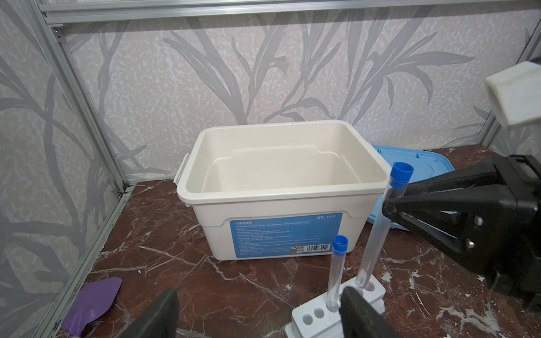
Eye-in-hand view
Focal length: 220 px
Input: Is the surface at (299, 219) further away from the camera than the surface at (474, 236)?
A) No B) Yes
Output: B
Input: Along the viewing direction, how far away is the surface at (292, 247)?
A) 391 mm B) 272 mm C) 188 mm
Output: A
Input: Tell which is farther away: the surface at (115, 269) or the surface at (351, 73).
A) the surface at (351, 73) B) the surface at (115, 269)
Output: A
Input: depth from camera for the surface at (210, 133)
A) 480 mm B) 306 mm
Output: A
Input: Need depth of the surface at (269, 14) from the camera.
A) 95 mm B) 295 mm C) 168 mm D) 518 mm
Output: D
